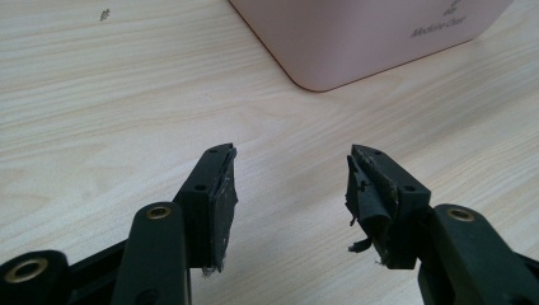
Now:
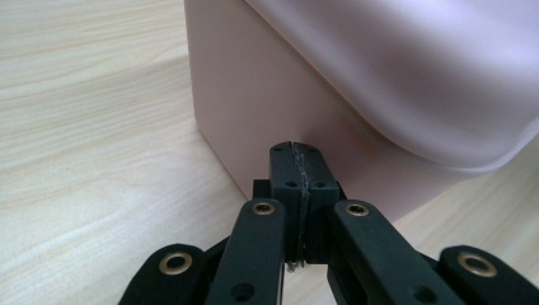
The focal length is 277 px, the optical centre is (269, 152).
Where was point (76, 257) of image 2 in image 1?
hidden
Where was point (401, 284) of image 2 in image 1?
on the gripper
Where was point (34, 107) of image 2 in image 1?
[167, 38]
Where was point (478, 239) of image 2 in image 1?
out of view
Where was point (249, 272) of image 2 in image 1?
on the gripper
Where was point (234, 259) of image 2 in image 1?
on the gripper
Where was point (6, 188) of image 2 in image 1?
[155, 107]
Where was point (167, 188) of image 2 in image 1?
[305, 121]
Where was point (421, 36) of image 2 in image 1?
out of view
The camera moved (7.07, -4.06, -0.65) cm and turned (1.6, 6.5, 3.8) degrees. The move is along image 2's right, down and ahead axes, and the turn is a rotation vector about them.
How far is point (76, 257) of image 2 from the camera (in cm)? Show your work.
Match in image 1: hidden, so can't triangulate
Depth ≈ 15.5 cm
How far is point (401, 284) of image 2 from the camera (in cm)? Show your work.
Match in image 1: it moves with the camera, so can't triangulate
Depth ≈ 5.0 cm
